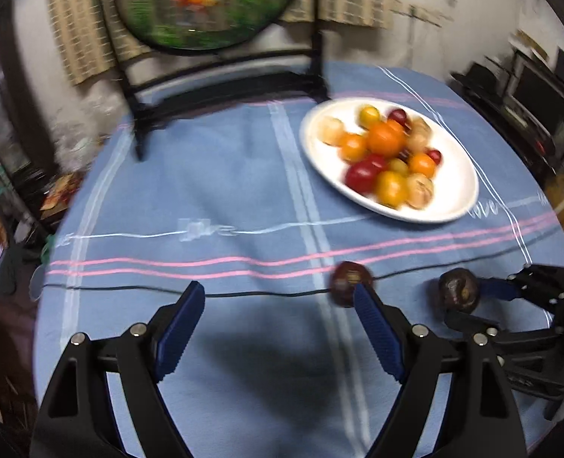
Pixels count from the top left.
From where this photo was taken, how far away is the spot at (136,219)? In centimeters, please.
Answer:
Maybe 25.5 centimeters.
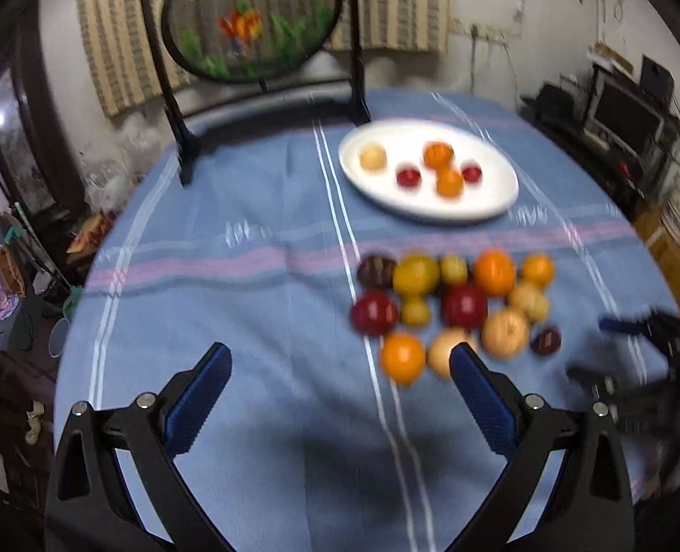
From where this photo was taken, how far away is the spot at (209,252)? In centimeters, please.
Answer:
Maybe 29.4 centimeters.
